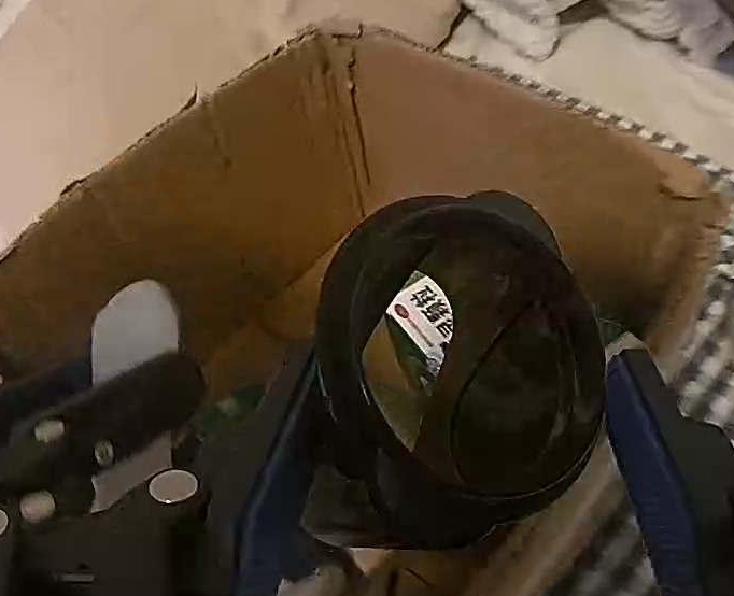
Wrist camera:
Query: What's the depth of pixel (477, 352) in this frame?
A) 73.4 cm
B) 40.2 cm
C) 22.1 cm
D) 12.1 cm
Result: D
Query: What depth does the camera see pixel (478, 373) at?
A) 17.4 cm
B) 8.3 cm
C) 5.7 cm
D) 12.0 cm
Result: D
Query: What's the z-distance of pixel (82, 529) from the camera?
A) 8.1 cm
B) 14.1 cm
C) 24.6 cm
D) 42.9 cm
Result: A
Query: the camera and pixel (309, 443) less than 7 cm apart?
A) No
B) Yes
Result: A
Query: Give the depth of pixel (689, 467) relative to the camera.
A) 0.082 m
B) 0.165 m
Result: A
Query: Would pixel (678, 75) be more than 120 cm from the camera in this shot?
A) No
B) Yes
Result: A
